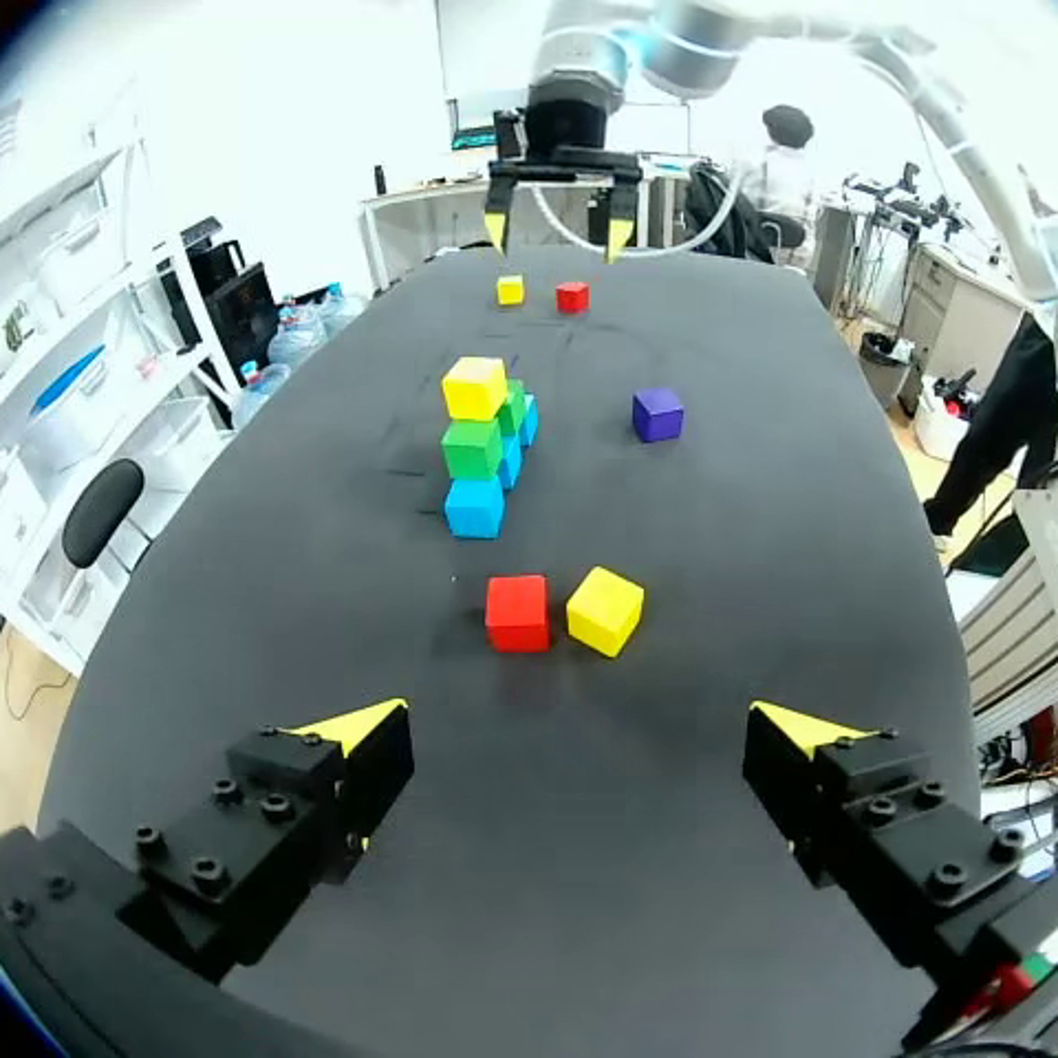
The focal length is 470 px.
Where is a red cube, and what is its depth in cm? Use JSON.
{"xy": [519, 622], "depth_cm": 23.4}
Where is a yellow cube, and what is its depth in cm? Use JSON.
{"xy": [602, 611], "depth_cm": 23.5}
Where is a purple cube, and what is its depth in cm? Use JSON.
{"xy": [655, 406], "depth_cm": 34.4}
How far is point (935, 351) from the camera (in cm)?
138.4
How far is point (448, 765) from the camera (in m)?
0.21
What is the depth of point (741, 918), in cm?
15.4
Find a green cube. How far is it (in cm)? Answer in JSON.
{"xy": [470, 441], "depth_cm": 27.5}
